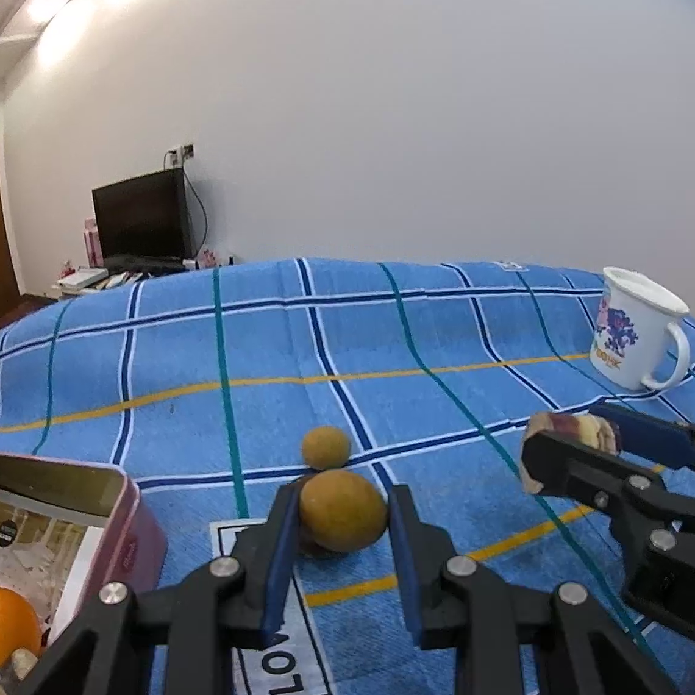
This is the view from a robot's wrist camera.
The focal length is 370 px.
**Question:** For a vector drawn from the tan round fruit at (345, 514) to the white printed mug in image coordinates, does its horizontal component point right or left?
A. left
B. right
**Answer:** B

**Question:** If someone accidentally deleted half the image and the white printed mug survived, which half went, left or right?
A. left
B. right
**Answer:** A

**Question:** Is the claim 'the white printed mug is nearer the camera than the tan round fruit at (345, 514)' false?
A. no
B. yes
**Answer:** B

